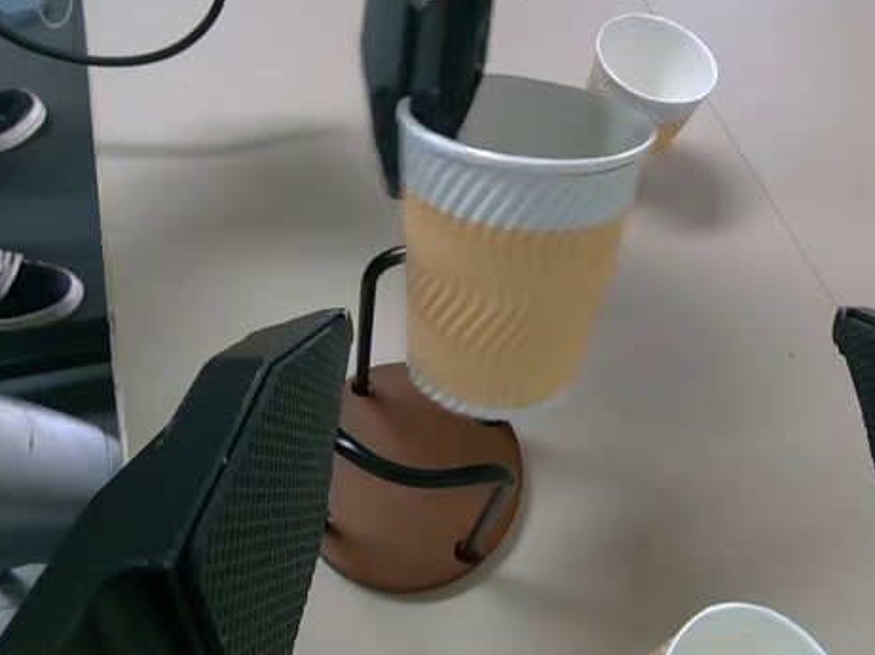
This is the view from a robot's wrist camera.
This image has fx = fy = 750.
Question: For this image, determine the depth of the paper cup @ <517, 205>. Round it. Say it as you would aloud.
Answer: Nineteen centimetres.

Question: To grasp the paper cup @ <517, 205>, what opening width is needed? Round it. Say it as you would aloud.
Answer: Six centimetres.

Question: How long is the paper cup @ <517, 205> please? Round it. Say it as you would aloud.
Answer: Ten centimetres.

